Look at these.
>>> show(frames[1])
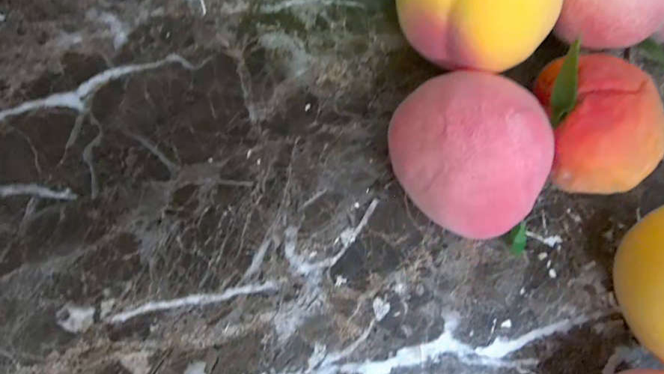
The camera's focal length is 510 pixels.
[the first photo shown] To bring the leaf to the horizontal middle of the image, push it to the left.
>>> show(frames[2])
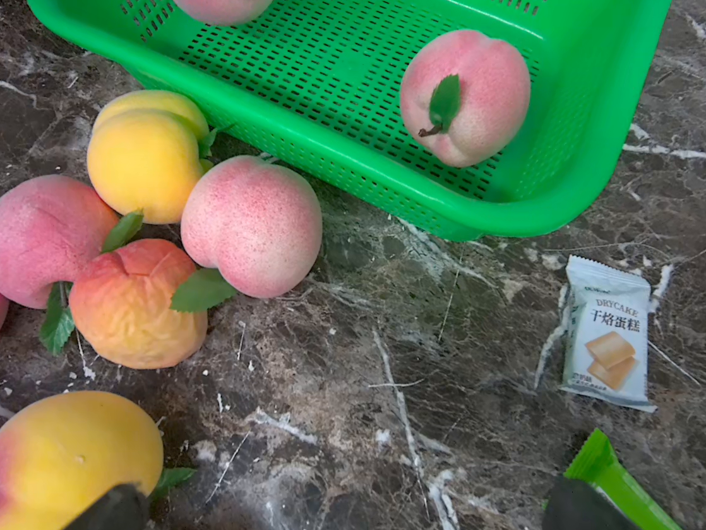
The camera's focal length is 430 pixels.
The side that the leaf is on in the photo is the left.
